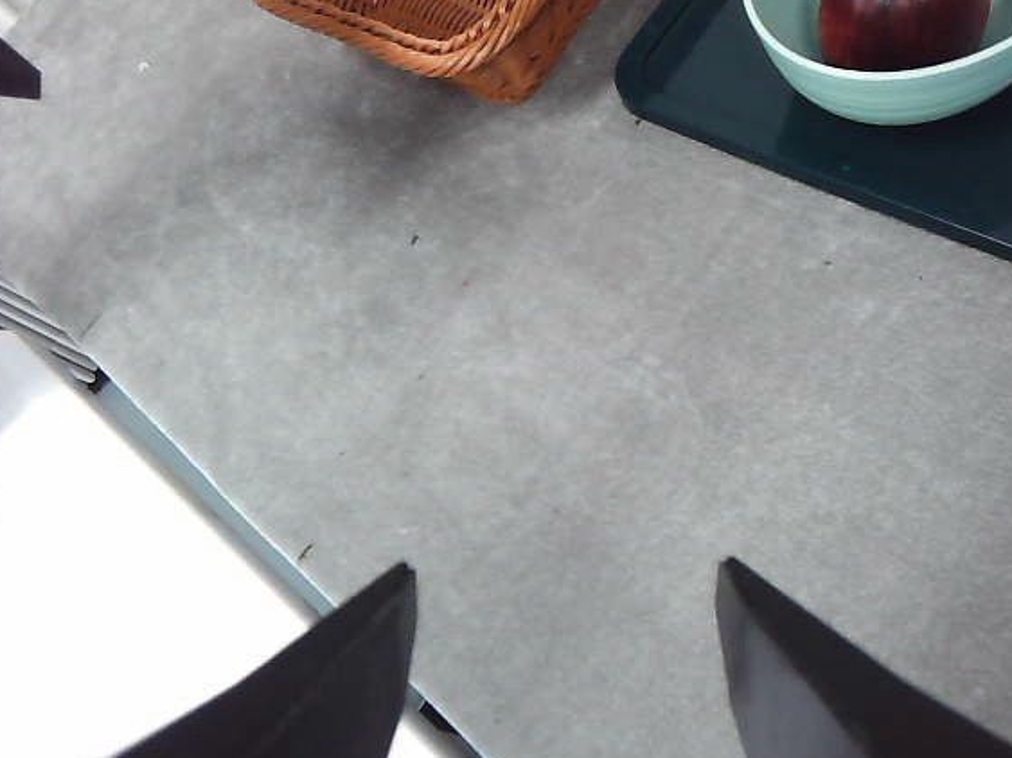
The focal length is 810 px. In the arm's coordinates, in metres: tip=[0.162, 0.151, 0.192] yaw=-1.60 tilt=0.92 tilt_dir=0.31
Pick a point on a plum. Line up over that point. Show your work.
Plum: at (906, 9)
Spot straight below the gripper: (773, 708)
Offset right in the picture ≈ 0.082 m
Offset up in the picture ≈ 0.225 m
Picture right, in the arm's axes = (cos(yaw), sin(yaw)) = (cos(-1.60), sin(-1.60)) = (-0.029, -1.000)
Picture up, in the arm's axes = (-sin(yaw), cos(yaw)) = (1.000, -0.029)
Move = offset right · picture right + offset up · picture up = 0.082 · (-0.029, -1.000) + 0.225 · (1.000, -0.029) = (0.223, -0.089) m
Goal = tip + move = (0.162, 0.151) + (0.223, -0.089) = (0.385, 0.062) m
Length of the move = √(0.223² + (-0.089)²) = 0.240 m
Lined up already (within 0.02 m)? 0.240 ≥ 0.02, so no
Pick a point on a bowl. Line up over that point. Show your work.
Bowl: at (980, 74)
Spot straight below the gripper: (773, 708)
Offset right in the picture ≈ 0.099 m
Offset up in the picture ≈ 0.191 m
Picture right, in the arm's axes = (cos(yaw), sin(yaw)) = (cos(-1.60), sin(-1.60)) = (-0.029, -1.000)
Picture up, in the arm's axes = (-sin(yaw), cos(yaw)) = (1.000, -0.029)
Move = offset right · picture right + offset up · picture up = 0.099 · (-0.029, -1.000) + 0.191 · (1.000, -0.029) = (0.188, -0.105) m
Goal = tip + move = (0.162, 0.151) + (0.188, -0.105) = (0.350, 0.046) m
Length of the move = √(0.188² + (-0.105)²) = 0.215 m
Lined up already (within 0.02 m)? 0.215 ≥ 0.02, so no
